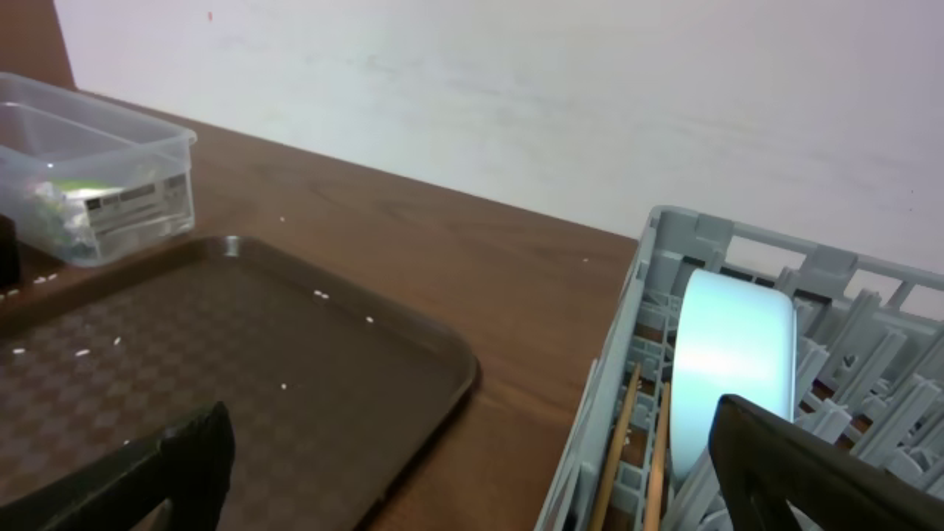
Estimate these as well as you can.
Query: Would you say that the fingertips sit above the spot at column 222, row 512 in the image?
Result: yes
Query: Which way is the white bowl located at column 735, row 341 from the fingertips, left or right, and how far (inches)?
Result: right: 5.0 inches
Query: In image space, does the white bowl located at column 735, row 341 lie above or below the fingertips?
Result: above
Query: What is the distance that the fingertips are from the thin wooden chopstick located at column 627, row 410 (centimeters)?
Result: about 25.6 centimeters
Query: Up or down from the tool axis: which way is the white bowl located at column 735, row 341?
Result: down
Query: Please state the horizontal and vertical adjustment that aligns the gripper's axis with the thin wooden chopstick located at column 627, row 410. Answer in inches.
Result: right: 4.2 inches and down: 5.9 inches
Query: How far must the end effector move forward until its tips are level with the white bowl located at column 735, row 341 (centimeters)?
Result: about 11.9 centimeters
